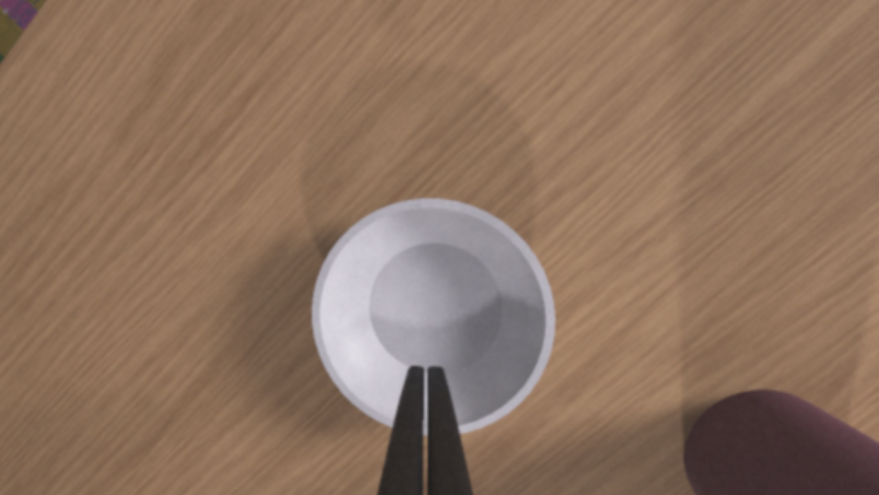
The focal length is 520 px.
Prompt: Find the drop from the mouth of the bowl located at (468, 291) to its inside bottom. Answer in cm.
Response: about 2.1 cm

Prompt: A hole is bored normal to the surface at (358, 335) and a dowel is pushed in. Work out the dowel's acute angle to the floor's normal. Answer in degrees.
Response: about 38 degrees

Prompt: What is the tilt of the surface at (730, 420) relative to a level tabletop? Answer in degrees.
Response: about 86 degrees

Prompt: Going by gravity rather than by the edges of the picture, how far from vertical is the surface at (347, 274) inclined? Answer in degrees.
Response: about 42 degrees

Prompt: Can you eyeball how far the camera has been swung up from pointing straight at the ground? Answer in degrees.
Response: about 9 degrees

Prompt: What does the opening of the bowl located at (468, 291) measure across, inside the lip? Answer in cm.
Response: about 9.7 cm

